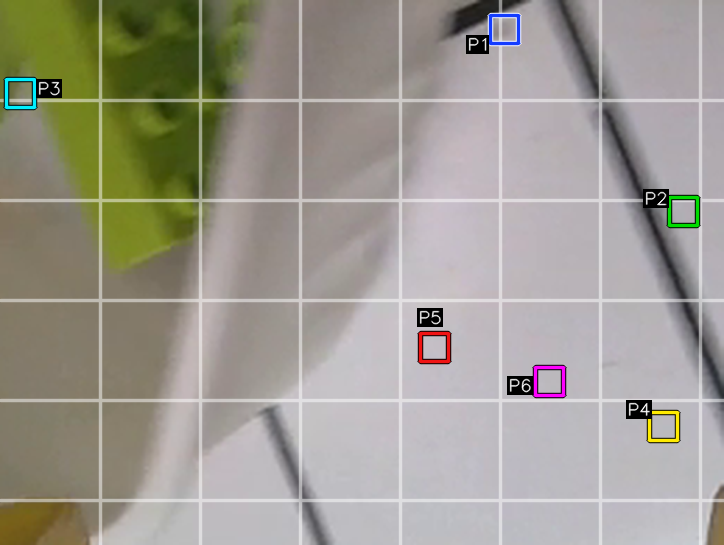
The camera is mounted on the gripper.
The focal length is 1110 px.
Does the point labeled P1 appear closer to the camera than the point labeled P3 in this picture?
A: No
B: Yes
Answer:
B
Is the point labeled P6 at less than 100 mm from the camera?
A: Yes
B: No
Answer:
B
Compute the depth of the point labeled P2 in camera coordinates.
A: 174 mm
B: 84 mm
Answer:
A
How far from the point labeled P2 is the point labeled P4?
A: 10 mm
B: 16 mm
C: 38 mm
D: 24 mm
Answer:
C
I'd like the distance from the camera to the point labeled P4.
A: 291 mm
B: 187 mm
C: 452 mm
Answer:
B
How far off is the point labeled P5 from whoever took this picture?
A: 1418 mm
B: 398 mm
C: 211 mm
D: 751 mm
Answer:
C
